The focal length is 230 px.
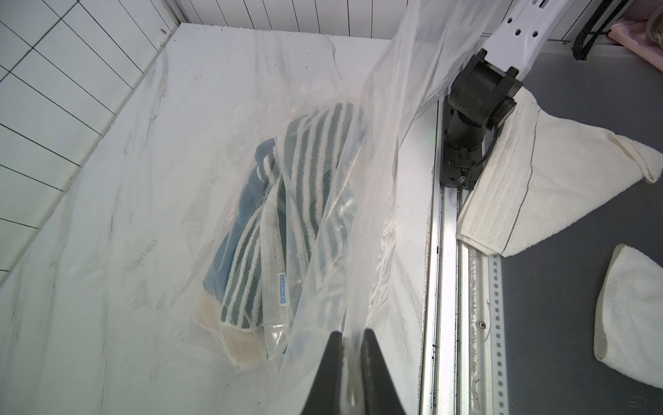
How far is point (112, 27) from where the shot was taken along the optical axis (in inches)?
19.92

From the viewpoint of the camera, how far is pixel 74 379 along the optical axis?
1.074 feet

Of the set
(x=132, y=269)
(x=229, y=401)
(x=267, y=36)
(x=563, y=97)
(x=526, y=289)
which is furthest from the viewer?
(x=267, y=36)

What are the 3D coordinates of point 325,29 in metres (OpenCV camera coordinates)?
(-0.048, -0.434, 0.605)

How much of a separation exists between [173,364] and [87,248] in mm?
251

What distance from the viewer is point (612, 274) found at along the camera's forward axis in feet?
1.096

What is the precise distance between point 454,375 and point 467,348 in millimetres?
36

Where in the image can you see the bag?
(380, 162)

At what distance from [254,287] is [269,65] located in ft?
1.546

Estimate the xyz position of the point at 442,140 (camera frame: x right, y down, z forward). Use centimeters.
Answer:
(18.8, -12.1, 44.3)

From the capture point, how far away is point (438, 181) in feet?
1.360

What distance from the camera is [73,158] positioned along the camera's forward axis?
46.9 cm

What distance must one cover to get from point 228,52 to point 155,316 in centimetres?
54.5

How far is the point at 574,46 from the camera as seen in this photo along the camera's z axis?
500mm

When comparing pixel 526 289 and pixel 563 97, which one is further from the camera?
pixel 563 97

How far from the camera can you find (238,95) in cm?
50.7

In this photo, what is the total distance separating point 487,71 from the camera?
309mm

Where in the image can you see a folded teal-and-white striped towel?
(308, 201)

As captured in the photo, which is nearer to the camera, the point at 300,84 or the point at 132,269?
the point at 132,269
